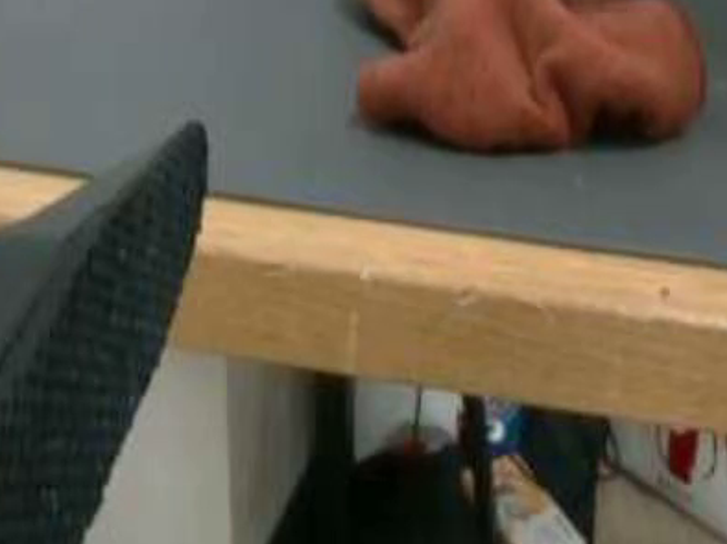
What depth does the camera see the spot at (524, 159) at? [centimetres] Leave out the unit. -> 27.3
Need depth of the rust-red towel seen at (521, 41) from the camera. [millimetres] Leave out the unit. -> 296
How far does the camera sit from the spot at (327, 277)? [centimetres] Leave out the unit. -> 22.1
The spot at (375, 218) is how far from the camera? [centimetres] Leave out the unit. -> 24.1
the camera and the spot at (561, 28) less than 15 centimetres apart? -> no
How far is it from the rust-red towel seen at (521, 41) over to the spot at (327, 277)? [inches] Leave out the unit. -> 4.5
